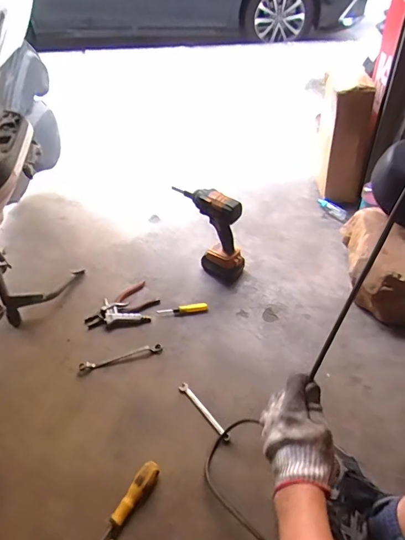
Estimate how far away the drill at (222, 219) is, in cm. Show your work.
Edges: (199, 189), (235, 282)
Actual size across the view ≈ 27.2 cm
Size in the image = sqrt((235 - 199)^2 + (282 - 189)^2) = 100 px
Focal length ≈ 380 px
Depth = focal length * actual size / size in the image = 380 * 27.2 / 100 = 103.4 cm
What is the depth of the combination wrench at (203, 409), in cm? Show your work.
Edges: (180, 384), (229, 439)
Actual size across the view ≈ 15.4 cm
Size in the image = sqrt((229 - 180)^2 + (439 - 384)^2) = 74 px
Depth = focal length * actual size / size in the image = 380 * 15.4 / 74 = 79.1 cm
